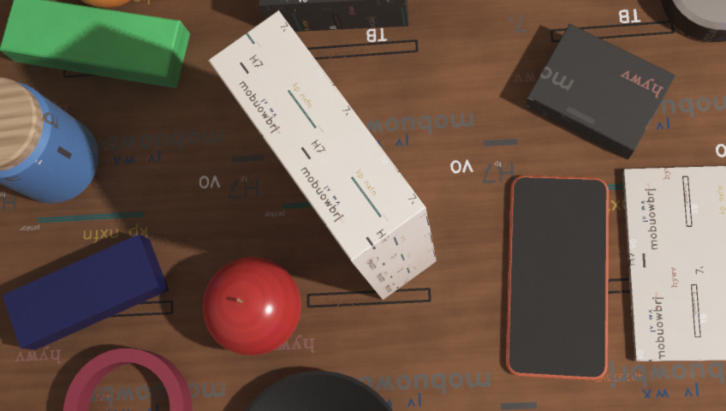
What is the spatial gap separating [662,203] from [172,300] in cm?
40.4

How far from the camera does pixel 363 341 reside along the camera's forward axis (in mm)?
748

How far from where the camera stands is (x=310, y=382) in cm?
72.7

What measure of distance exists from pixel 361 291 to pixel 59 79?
32.9 cm

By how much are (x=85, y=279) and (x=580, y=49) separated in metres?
0.44

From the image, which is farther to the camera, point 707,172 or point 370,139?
point 707,172

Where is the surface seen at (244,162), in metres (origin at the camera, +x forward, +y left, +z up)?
(0.789, 0.100, 0.037)

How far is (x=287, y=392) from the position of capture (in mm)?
729

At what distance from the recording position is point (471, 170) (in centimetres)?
76.7

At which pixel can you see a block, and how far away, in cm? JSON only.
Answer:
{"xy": [85, 293], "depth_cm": 75.2}

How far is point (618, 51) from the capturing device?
0.74 m

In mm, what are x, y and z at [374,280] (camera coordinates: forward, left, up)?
(646, -8, -52)

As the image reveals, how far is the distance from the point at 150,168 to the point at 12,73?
0.16 m

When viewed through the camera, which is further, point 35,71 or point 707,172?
point 35,71

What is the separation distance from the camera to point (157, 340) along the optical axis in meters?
0.77

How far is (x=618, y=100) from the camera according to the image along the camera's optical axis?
0.74 metres

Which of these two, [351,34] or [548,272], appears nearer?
[548,272]

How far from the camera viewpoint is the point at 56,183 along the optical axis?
0.75m
